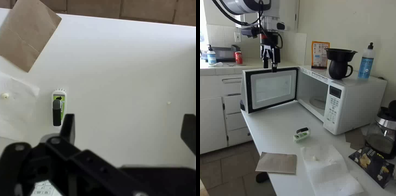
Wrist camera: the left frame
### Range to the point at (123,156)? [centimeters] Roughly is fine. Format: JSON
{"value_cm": 61}

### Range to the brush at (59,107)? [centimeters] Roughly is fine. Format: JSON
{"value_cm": 48}

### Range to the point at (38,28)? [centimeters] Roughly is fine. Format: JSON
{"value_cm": 47}

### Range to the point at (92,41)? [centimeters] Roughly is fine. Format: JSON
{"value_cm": 49}

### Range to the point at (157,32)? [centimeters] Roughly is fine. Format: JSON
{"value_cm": 49}

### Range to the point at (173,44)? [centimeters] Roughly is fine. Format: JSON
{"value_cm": 50}

